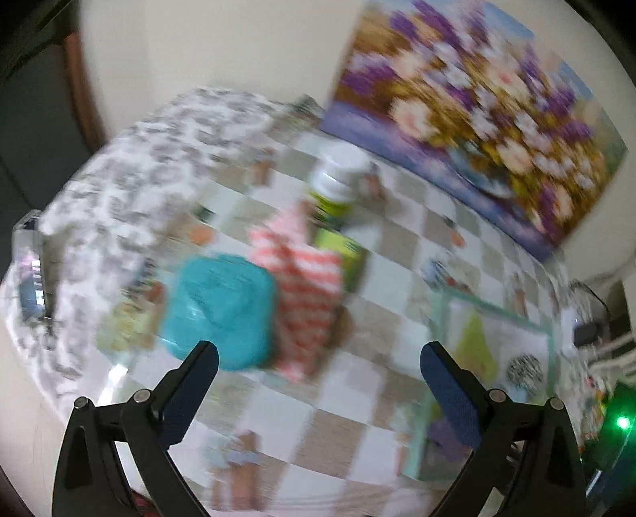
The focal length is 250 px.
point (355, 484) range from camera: 0.173 m.
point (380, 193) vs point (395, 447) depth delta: 0.176 m.
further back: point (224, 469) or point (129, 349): Point (129, 349).
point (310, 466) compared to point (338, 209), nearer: Point (310, 466).
